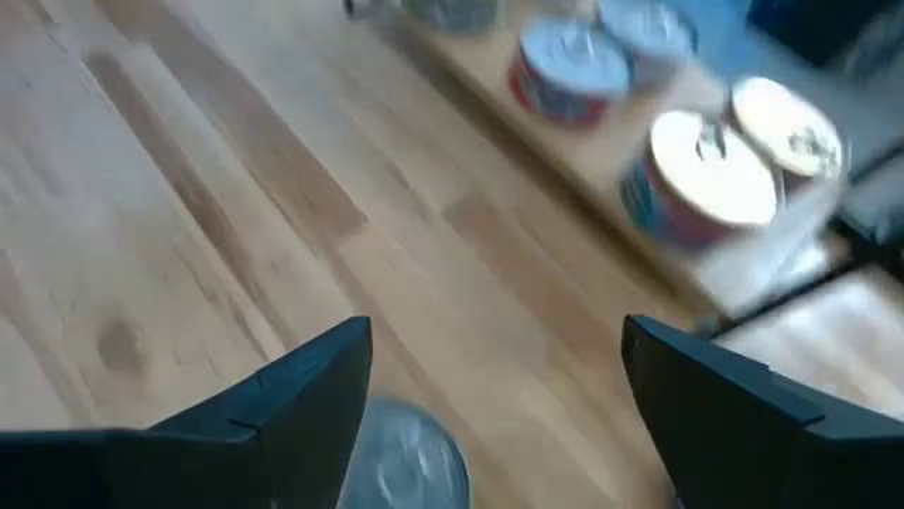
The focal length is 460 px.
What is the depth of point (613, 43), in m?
0.335
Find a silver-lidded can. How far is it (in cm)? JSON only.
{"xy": [569, 77], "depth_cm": 30.4}
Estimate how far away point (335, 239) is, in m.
0.294
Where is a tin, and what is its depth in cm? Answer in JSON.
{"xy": [698, 185], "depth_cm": 25.8}
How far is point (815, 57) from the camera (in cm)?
219.2
